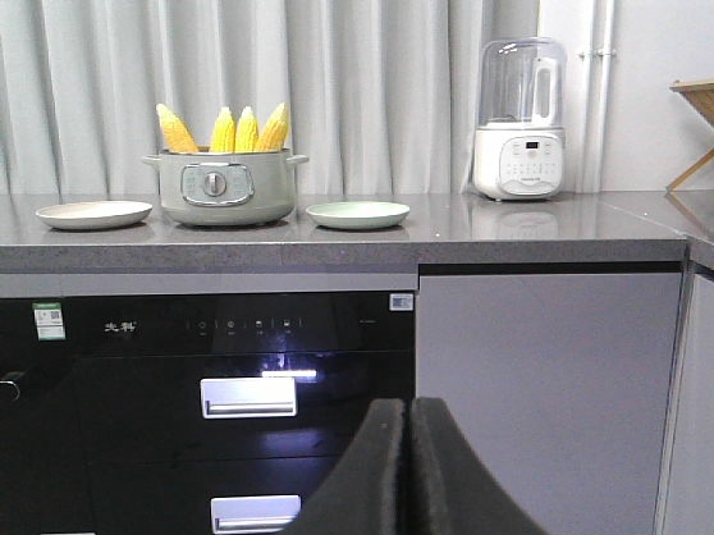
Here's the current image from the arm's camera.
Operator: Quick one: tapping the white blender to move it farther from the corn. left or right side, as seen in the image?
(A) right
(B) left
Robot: (B)
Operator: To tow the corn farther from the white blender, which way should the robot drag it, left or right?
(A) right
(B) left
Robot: (B)
